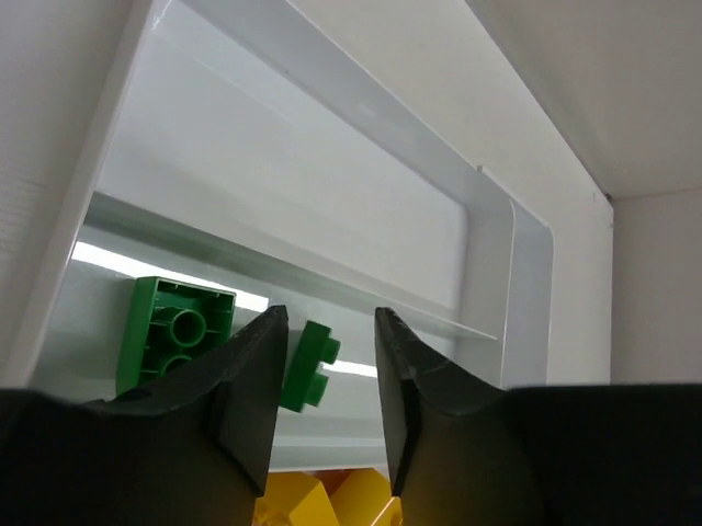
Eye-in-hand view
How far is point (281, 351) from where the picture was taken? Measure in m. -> From where the picture was taken, point (281, 351) is about 0.134 metres away.
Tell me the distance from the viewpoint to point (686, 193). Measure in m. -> The distance from the camera to point (686, 193) is 0.669 metres.
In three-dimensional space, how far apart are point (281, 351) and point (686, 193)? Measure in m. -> Taking depth into account, point (281, 351) and point (686, 193) are 0.779 metres apart.
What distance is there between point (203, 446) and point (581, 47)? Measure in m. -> As the crow flies, point (203, 446) to point (581, 47) is 0.502 metres.
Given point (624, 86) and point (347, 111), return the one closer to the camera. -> Of the two, point (624, 86) and point (347, 111), the one nearest the camera is point (347, 111).
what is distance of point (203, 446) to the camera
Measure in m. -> The distance from the camera to point (203, 446) comes out to 0.065 metres.
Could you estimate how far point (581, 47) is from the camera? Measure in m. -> Looking through the camera, point (581, 47) is about 0.423 metres away.
